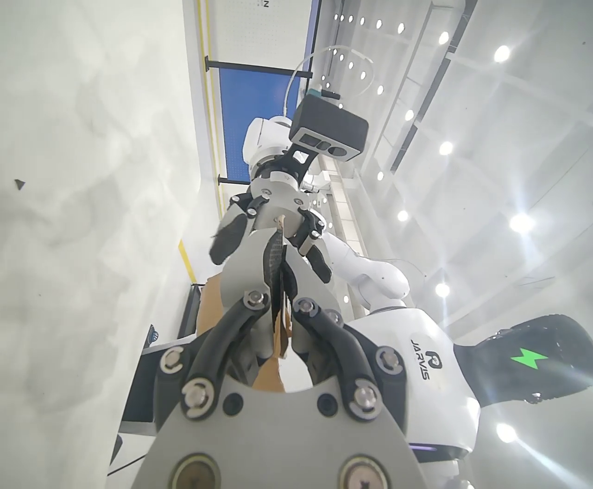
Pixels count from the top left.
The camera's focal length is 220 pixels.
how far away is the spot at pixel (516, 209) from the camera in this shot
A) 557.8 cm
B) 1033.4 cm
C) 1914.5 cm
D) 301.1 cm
D) 301.1 cm
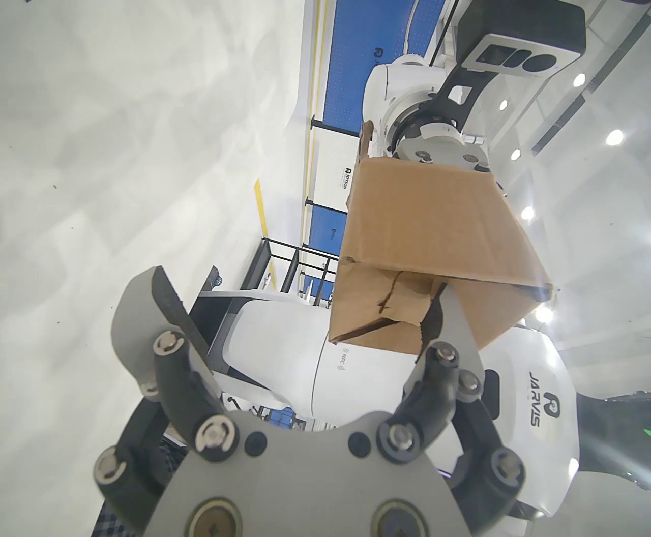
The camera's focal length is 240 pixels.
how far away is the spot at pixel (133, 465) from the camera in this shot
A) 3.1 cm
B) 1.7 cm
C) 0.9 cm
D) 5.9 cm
D) 5.9 cm
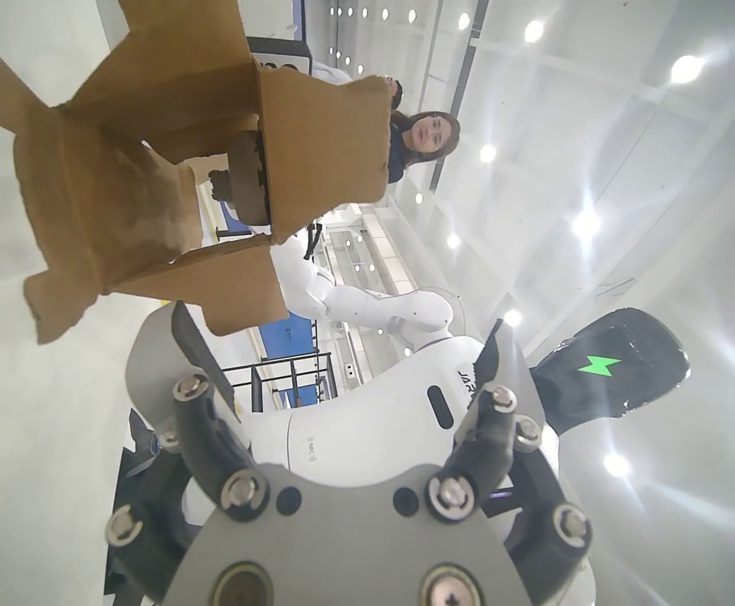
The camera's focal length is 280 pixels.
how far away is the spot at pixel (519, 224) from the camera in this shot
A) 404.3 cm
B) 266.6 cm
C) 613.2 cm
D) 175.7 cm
A) 404.3 cm
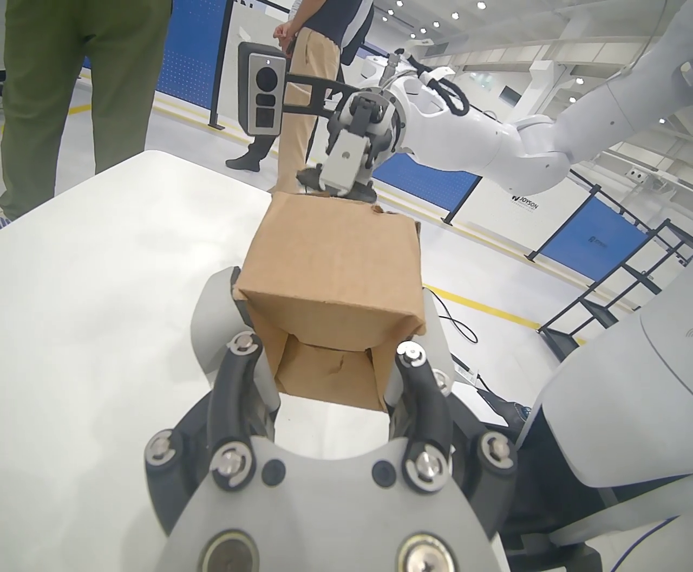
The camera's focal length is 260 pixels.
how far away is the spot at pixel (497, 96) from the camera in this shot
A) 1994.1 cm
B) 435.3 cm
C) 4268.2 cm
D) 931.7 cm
B) 435.3 cm
